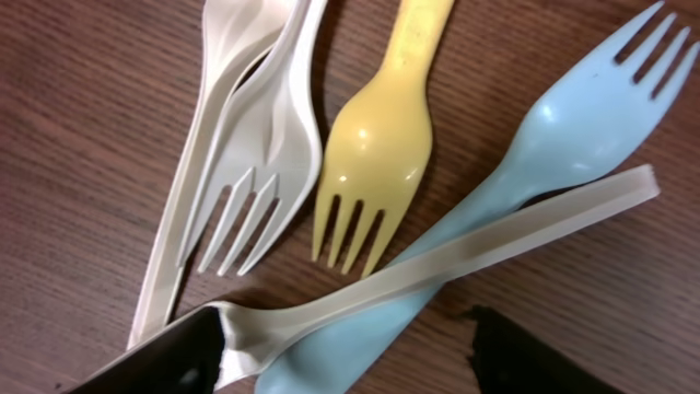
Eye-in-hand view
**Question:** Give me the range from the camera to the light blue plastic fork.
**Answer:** 0.090 m

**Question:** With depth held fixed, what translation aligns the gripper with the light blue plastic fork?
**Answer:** 0.062 m to the right and 0.051 m up

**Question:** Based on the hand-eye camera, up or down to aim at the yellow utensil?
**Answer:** Up

